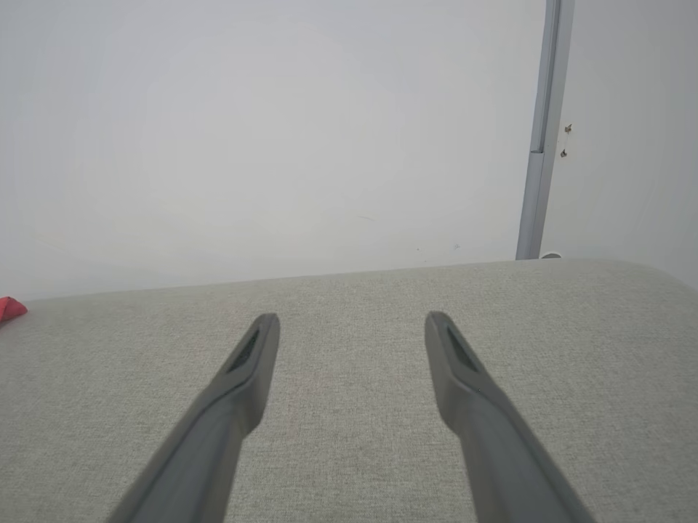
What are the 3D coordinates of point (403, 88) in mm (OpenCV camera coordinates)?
(80, -252, 522)

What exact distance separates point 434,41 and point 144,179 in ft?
1.575

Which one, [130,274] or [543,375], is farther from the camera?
[130,274]

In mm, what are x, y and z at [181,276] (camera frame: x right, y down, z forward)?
(-294, 26, 625)

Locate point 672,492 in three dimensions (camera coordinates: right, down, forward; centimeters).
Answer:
(17.8, 12.7, 19.1)

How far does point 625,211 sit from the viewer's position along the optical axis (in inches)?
25.33

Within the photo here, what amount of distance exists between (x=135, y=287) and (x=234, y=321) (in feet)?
1.207

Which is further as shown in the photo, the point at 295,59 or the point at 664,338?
the point at 295,59

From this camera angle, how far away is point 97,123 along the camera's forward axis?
518 millimetres

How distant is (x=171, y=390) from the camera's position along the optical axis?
11.42 inches

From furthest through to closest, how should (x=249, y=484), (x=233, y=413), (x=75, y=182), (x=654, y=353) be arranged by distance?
(x=75, y=182), (x=654, y=353), (x=249, y=484), (x=233, y=413)

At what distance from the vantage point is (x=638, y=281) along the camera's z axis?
0.383 m

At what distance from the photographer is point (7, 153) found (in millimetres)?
528

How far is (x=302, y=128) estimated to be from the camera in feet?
1.759

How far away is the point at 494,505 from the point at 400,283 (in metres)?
0.345

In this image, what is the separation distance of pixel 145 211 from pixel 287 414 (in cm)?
46.9

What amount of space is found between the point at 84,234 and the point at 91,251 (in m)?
0.032

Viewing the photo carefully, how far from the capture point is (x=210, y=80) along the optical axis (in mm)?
504

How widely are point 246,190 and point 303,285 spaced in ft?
0.759

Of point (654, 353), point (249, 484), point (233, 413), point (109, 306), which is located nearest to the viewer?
point (233, 413)

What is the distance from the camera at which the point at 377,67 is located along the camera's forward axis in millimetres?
508

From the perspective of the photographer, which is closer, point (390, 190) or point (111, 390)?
point (111, 390)

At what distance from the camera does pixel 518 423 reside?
0.227 feet
